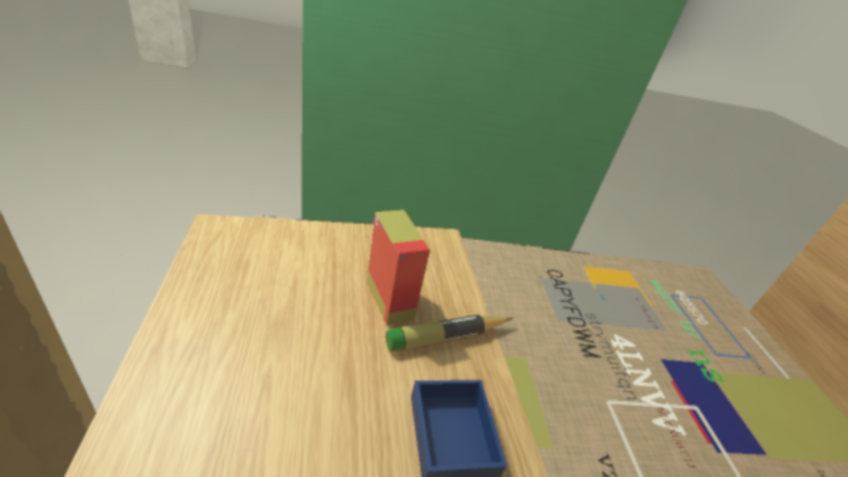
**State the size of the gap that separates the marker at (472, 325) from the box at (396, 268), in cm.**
1.5

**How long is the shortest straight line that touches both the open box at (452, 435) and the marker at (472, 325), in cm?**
4.1

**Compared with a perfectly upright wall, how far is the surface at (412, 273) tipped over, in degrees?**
0

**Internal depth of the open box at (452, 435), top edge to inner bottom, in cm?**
1.8

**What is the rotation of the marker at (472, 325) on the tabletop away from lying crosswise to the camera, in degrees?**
21

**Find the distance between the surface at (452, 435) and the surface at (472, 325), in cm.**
10.3

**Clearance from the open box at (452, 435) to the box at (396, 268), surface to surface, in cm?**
7.5

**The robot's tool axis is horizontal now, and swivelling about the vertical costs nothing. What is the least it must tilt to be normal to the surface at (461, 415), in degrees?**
90

